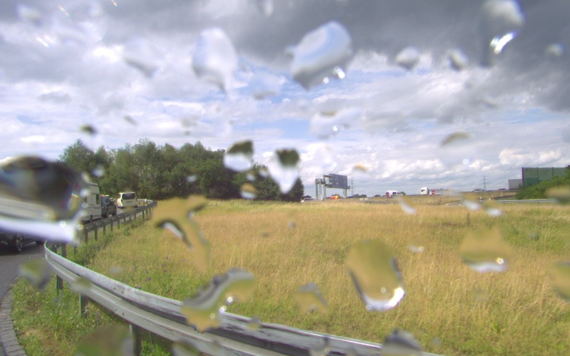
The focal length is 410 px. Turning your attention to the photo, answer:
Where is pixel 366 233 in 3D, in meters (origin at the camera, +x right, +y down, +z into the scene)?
(4.04, 2.62, 20.21)

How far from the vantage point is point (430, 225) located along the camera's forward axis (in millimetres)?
22973

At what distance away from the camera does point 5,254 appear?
12505 millimetres

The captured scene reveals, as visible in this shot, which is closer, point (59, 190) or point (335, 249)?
point (335, 249)

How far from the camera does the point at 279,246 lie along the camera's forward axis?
48.7 ft

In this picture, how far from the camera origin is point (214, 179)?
77059 millimetres

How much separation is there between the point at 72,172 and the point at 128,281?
80365mm

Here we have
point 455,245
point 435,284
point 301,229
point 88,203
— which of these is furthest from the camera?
point 88,203

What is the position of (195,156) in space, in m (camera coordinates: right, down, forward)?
(-17.12, -3.93, 79.84)

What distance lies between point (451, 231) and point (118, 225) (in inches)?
696

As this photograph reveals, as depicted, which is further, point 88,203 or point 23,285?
point 88,203

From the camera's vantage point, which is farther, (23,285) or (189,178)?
(189,178)

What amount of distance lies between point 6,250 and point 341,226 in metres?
14.8

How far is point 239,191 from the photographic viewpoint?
78.2 m

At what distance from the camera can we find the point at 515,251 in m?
16.3

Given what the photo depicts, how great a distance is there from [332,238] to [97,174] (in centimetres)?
7247

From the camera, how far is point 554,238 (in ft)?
62.3

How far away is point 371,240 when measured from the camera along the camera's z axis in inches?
691

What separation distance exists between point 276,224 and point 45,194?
1315cm

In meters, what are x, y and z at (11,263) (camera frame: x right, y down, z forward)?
(-7.17, 2.17, 10.84)

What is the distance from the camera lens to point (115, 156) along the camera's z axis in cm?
7872

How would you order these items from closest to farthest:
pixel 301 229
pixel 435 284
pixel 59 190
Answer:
pixel 435 284
pixel 301 229
pixel 59 190

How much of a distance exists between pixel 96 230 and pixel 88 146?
226ft
